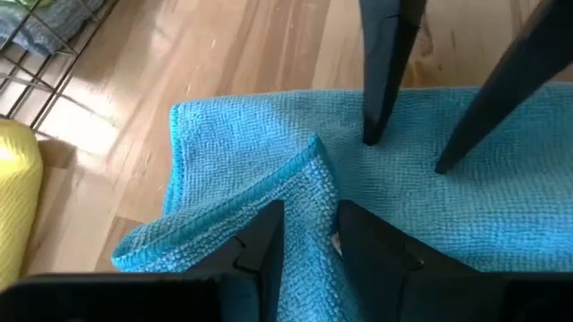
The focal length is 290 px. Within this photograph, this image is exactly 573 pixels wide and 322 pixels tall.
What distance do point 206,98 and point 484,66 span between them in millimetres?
132

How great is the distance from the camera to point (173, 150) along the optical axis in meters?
0.140

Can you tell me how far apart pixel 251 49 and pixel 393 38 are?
8.9 centimetres

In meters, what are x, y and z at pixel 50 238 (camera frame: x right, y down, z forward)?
(-0.124, 0.039, 0.150)

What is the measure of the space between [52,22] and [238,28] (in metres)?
0.124

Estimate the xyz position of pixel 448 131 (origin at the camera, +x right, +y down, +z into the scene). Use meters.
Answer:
(0.067, -0.013, 0.120)

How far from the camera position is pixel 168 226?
10.5cm

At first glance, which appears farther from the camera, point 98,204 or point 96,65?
point 96,65

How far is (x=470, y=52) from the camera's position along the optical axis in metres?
0.134

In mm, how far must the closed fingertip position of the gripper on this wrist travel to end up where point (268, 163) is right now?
32

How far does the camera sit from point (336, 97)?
0.439 ft

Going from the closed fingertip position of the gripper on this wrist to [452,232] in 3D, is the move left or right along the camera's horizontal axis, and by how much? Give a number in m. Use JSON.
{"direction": "right", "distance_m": 0.049}

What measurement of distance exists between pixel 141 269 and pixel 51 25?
18.1 cm

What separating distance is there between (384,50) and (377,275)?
74 millimetres

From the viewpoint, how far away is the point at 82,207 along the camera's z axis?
15.1cm

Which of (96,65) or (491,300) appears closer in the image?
(491,300)

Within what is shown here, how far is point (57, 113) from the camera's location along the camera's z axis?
18.0 cm

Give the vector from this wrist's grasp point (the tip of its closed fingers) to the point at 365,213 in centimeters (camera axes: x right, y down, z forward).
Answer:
(1.4, -0.3, -1.7)

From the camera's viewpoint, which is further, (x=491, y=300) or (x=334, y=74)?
(x=334, y=74)

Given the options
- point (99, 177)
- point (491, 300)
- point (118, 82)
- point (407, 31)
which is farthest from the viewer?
point (118, 82)

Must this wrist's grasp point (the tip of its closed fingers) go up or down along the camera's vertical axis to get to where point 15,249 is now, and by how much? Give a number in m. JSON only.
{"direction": "down", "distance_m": 0.025}

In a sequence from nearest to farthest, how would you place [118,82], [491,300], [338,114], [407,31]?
[491,300] < [407,31] < [338,114] < [118,82]

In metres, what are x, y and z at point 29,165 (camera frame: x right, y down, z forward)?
(-0.143, 0.001, 0.158)

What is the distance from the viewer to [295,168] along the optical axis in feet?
0.373

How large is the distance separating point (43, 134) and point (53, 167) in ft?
0.091

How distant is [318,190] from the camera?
0.360 ft

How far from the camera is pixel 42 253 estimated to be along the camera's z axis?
0.147m
